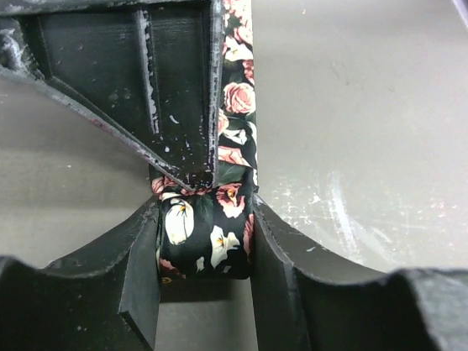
The z-distance from the camera to the floral fabric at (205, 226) is 12.2 cm.
